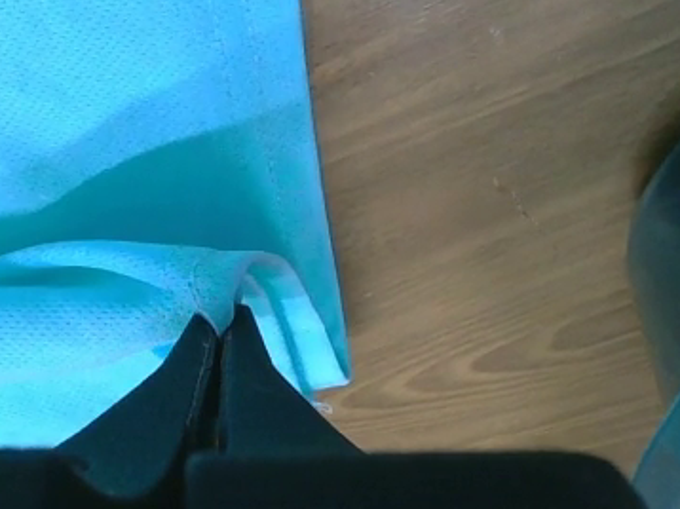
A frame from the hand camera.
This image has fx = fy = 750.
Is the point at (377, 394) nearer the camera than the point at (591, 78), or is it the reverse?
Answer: the point at (591, 78)
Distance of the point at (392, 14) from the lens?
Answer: about 5.8 in
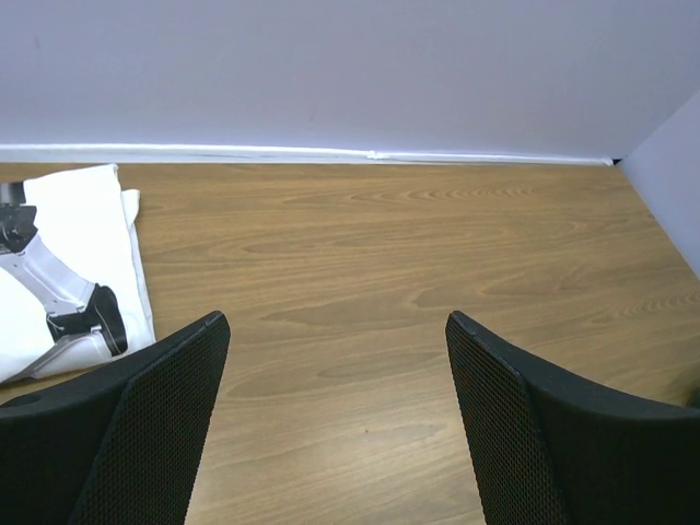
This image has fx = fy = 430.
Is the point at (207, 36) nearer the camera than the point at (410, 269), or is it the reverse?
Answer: the point at (207, 36)
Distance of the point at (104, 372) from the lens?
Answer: about 3.7 in
